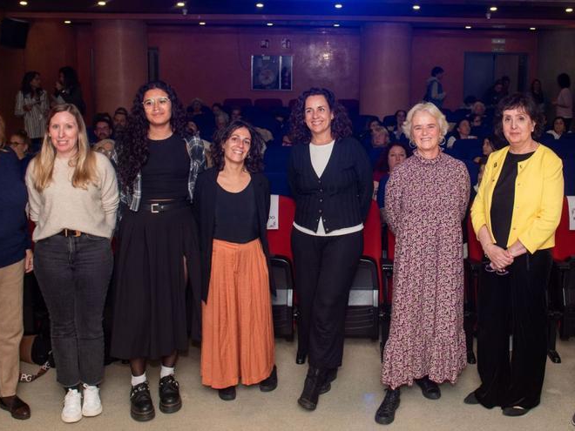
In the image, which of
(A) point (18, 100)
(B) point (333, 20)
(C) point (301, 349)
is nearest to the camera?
(C) point (301, 349)

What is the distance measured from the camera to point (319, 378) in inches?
151

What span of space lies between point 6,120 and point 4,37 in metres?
1.44

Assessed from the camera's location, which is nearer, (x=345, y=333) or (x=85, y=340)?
(x=85, y=340)

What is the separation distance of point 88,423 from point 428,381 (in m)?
1.79

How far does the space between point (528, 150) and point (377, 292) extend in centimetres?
150

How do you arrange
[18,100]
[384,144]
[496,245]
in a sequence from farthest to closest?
[18,100], [384,144], [496,245]

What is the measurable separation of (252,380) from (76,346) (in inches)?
36.8

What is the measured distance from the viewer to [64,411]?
363cm

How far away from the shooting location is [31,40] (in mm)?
14319

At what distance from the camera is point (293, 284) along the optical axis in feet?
15.1

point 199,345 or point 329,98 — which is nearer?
point 329,98

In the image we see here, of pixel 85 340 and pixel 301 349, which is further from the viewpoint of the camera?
pixel 301 349

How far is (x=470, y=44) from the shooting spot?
17623mm

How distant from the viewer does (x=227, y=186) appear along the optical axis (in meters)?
3.71

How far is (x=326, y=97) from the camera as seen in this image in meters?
3.75

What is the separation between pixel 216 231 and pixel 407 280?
3.34 ft

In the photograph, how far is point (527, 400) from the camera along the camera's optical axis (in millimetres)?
3645

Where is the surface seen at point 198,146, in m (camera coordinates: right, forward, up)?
(-0.47, 3.76, 0.36)

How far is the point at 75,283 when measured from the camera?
3.54 metres

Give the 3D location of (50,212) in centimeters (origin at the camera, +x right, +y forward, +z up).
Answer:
(-114, 344, 1)

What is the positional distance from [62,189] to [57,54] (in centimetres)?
1343

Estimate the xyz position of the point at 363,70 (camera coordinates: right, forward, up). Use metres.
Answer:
(1.61, 14.97, 3.06)
